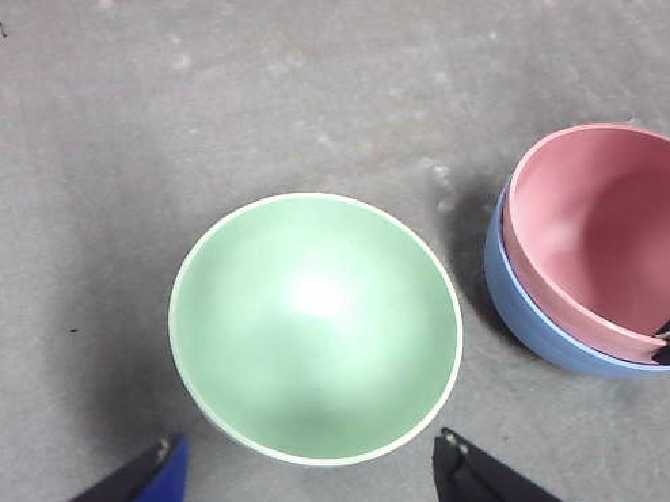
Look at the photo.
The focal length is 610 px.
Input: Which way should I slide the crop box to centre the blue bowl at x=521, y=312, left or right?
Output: right
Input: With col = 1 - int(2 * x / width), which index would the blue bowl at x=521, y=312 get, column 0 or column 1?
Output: column 0
